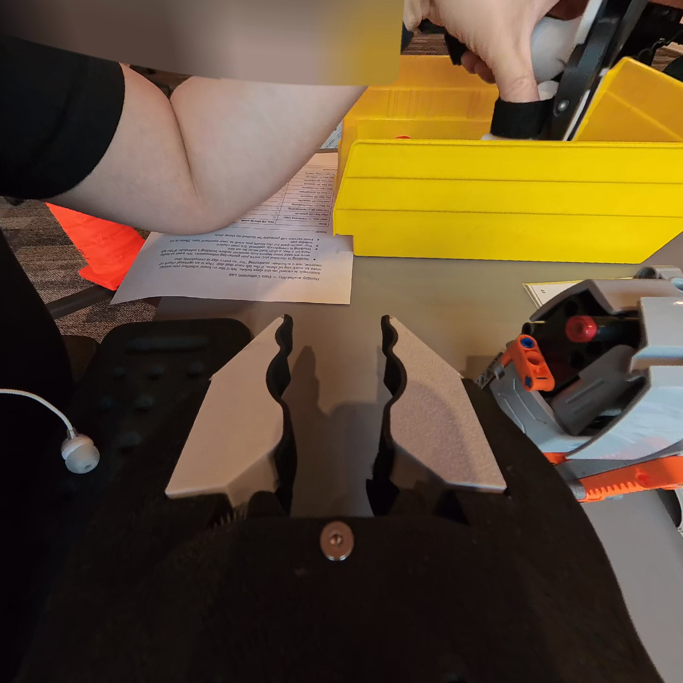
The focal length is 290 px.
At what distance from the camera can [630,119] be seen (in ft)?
0.92

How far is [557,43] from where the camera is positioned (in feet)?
0.61

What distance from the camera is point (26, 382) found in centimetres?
15.2

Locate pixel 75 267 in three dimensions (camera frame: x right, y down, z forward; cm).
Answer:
(-121.0, -33.5, 130.2)

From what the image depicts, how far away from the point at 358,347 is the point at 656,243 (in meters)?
0.27

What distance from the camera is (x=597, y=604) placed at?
46mm

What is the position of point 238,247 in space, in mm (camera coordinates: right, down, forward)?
(-100, -92, 279)

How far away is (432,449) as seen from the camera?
2.77 inches

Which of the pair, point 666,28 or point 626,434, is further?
point 666,28

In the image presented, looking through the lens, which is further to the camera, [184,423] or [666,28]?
[666,28]

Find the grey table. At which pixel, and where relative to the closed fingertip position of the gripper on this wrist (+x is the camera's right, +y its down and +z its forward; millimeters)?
[425,295], offset (72, -25, 89)

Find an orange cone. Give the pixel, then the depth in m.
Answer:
(100, 244), 1.087 m

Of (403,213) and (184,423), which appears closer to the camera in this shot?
(184,423)

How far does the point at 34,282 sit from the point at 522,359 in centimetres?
182.7

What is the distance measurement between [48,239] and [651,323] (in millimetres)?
2098

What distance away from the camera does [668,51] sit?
249.4cm

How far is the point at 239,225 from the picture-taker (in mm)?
298

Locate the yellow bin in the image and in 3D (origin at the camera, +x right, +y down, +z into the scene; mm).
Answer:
(499, 199), at (117, -105, 212)

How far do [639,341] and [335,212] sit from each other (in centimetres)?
19.9

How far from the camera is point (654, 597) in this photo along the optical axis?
0.13 m
